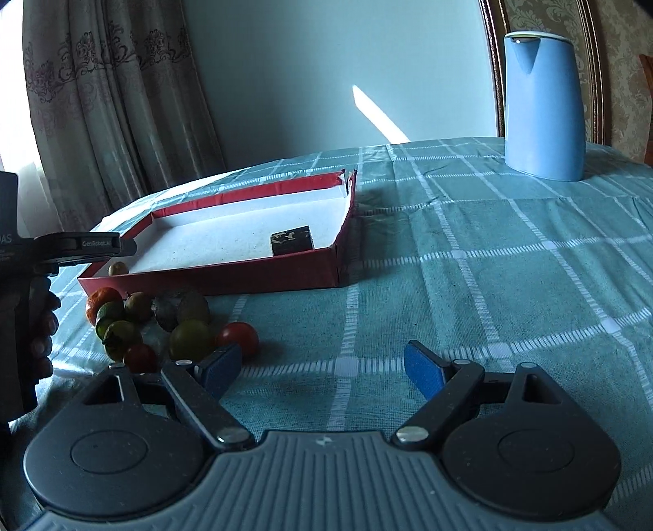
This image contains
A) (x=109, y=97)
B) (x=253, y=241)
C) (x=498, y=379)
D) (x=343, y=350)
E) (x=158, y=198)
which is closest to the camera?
(x=498, y=379)

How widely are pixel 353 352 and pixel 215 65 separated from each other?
1456mm

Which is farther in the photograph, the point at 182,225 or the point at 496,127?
the point at 496,127

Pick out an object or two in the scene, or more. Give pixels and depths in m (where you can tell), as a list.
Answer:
- jug [543,106]: 0.306 m
- woven cloth [490,253]: 0.231 m
- tomato [238,338]

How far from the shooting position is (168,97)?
1.054m

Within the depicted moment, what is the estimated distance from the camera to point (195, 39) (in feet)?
3.424

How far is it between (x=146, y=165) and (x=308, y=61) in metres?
0.754

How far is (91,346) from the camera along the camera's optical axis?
23.1 centimetres

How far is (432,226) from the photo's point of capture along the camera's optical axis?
0.937 ft

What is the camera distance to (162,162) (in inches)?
40.91

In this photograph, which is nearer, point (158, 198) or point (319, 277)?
point (319, 277)

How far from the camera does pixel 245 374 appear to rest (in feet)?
0.584

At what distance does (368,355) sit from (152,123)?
4.001 ft

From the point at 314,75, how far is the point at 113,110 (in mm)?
780

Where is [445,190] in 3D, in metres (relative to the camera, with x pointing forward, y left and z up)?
(0.357, -0.155, 0.104)

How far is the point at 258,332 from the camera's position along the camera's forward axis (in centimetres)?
21.1

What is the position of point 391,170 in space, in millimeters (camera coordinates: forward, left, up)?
(459, -108, 161)

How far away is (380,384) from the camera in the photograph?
0.152 m
